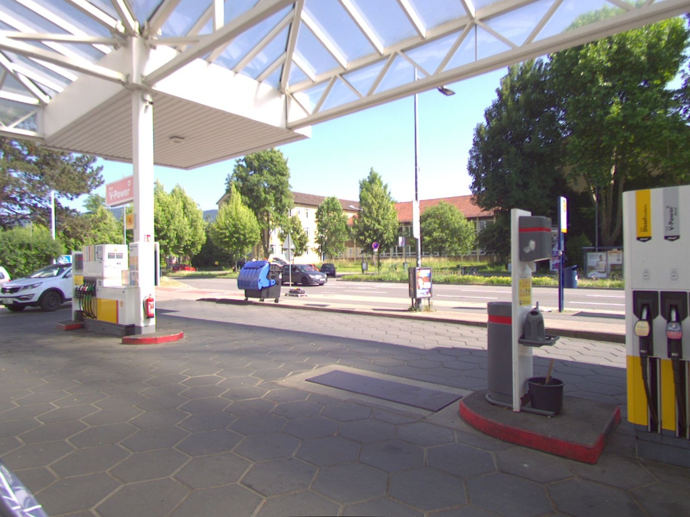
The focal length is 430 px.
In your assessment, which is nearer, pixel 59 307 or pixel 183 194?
pixel 59 307

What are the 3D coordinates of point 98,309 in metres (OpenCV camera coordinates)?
(-5.51, 1.12, 9.56)

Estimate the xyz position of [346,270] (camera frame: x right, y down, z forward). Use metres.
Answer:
(0.28, 1.63, 58.91)

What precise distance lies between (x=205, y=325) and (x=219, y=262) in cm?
6508

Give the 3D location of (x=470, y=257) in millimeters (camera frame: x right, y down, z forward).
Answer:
(21029, -180, 72581)

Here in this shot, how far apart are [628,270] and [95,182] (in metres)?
36.7

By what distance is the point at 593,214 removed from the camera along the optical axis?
38936 millimetres

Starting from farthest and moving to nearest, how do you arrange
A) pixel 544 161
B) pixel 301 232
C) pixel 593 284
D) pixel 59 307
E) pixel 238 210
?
pixel 301 232, pixel 238 210, pixel 544 161, pixel 593 284, pixel 59 307

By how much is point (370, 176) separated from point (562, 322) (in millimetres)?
54823

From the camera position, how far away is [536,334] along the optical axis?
28.6 ft

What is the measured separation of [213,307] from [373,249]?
25878mm

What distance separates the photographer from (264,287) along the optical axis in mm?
14862

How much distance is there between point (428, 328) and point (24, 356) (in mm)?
7572

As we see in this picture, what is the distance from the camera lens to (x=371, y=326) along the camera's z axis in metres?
9.86

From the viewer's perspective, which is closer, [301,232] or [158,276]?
[158,276]

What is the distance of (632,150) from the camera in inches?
1341

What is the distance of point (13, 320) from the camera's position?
42.4ft

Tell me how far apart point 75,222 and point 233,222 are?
48.9 feet

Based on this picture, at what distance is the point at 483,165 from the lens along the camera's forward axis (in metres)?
40.4

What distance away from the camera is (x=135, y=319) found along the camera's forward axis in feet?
28.1

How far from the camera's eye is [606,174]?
34.6 m

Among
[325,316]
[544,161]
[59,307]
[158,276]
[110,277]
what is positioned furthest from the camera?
[544,161]

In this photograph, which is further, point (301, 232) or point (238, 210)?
point (301, 232)
